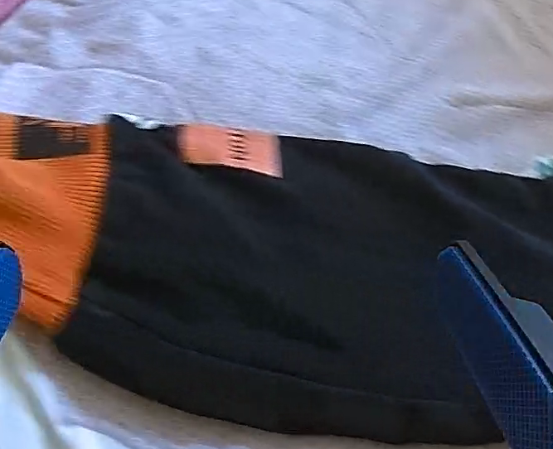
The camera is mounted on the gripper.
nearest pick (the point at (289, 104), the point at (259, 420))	the point at (259, 420)
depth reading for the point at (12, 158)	0.173 m
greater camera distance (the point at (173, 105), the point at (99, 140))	the point at (173, 105)
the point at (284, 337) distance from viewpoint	0.182 m
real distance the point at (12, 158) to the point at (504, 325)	0.170 m
